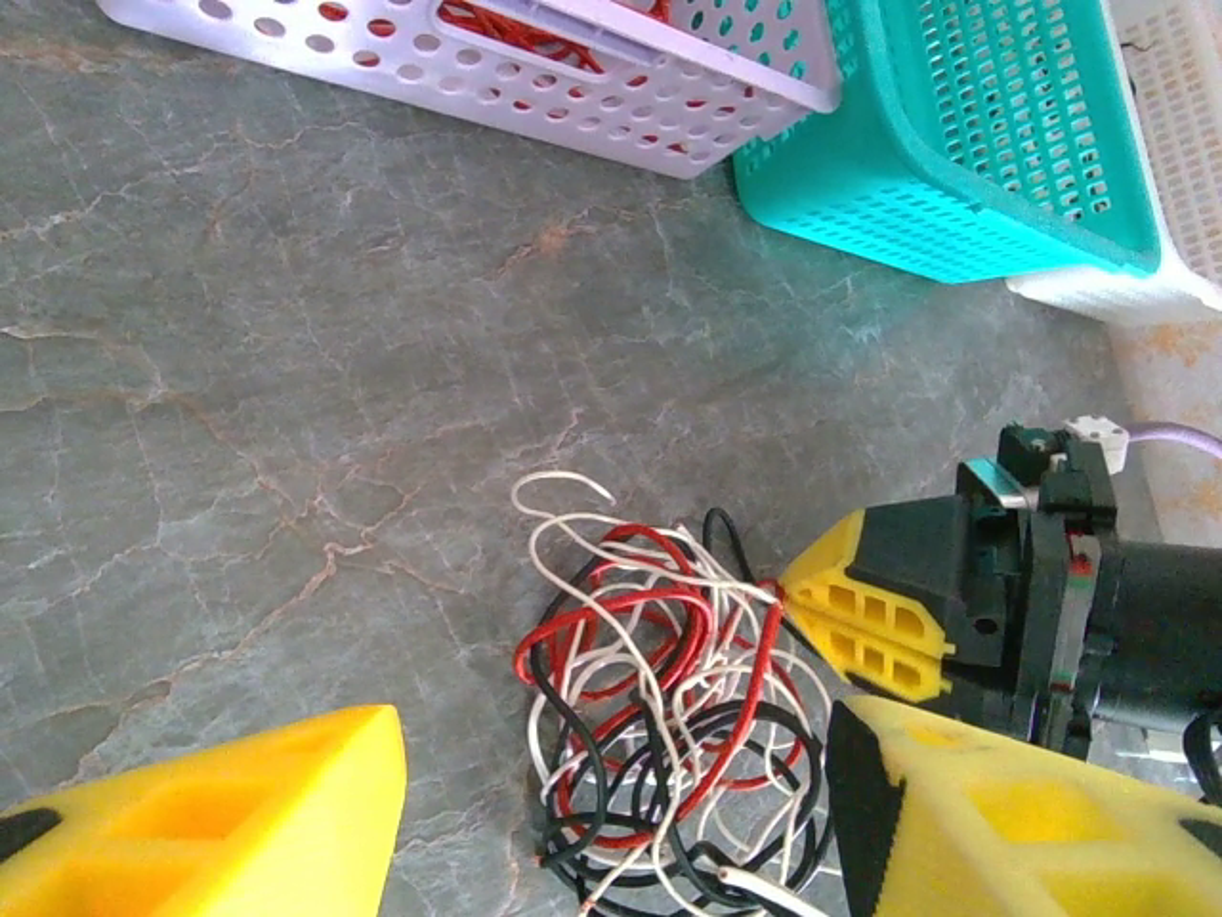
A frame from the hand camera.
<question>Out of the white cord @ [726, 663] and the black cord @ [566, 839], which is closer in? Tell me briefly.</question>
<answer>The black cord.</answer>
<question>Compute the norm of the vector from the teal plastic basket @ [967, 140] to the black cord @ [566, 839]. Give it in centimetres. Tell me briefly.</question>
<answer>Around 47.6 cm, point to point.</answer>
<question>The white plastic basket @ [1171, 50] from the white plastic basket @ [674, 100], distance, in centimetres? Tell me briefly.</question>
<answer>60.7 cm or so.</answer>
